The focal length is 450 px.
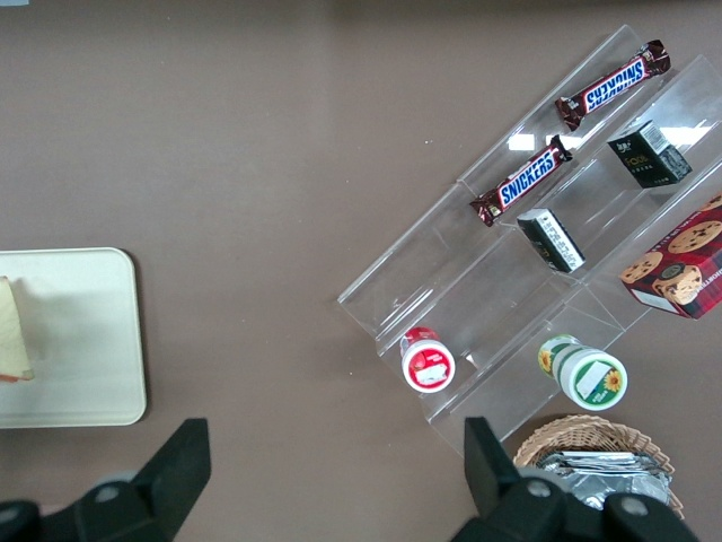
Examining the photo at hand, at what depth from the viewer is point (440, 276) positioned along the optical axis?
60.6cm

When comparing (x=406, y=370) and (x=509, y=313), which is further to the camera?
(x=509, y=313)

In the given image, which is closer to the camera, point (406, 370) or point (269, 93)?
point (406, 370)

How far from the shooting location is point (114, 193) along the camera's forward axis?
605mm

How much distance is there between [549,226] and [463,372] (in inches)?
9.36

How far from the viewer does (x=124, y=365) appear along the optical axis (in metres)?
0.629

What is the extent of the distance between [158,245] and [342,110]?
12.12 inches

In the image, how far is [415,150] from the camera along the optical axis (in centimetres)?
59.5

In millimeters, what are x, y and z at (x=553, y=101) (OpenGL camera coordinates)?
(240, 215, -582)

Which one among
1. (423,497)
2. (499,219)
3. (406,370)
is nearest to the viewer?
(406,370)

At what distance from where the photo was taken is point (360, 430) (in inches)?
24.90

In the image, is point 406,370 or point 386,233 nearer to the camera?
point 406,370

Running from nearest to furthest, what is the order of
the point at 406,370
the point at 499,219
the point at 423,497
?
the point at 406,370, the point at 499,219, the point at 423,497

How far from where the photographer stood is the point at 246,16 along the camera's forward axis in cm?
57.7

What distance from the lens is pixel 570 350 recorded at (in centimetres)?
40.5

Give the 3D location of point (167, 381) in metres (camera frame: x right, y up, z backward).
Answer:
(-0.281, -0.159, -0.631)

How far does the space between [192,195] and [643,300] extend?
0.545m

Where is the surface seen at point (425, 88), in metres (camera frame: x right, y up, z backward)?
(0.076, 0.234, -0.587)

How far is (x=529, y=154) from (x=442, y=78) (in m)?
0.150

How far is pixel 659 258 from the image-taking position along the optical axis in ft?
1.386

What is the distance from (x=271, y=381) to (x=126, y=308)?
0.221m

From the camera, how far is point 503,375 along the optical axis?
55.1cm

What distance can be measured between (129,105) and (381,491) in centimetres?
63.2
